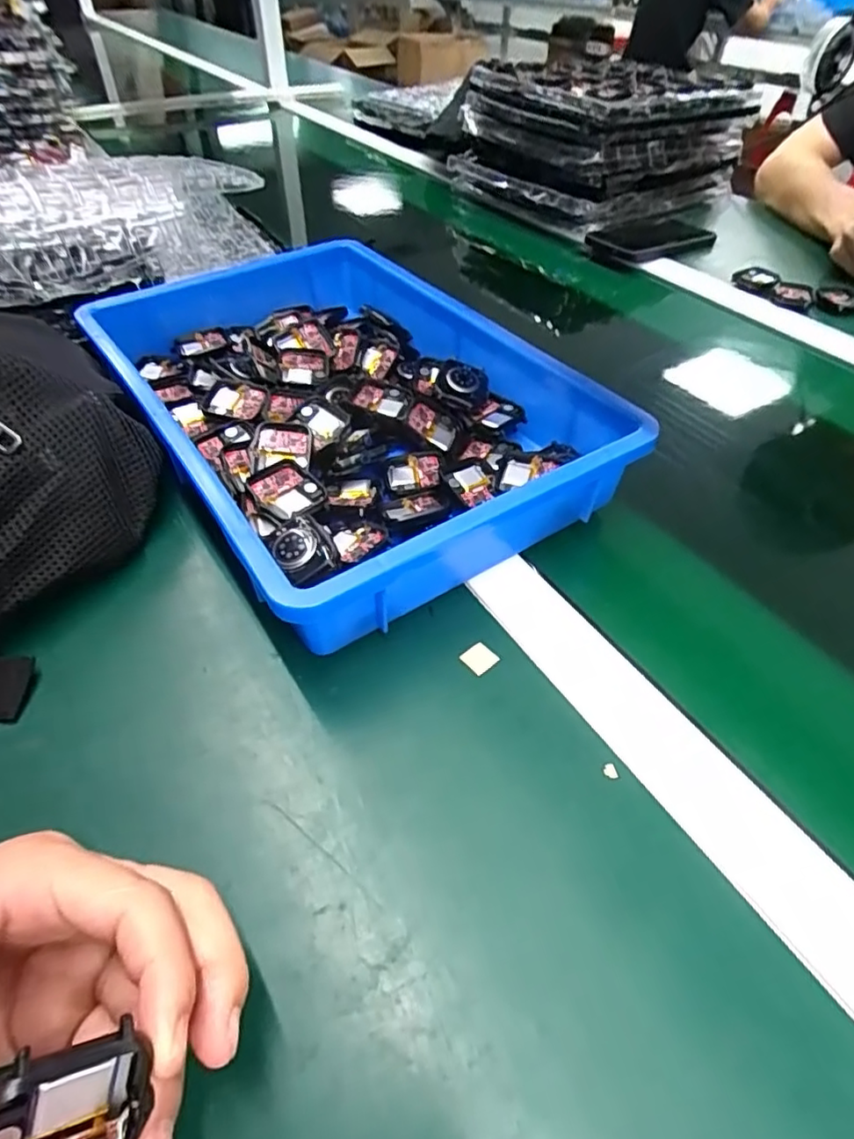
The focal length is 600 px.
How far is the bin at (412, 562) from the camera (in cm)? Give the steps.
Edge pixels: (218, 269), (435, 600)
Physical size ≈ 28.5 cm
Apparent size = √((435 - 218)² + (600 - 269)²) = 396 px
Distance = focal length × physical size / apparent size = 600 × 28.5 / 396 = 43.2 cm
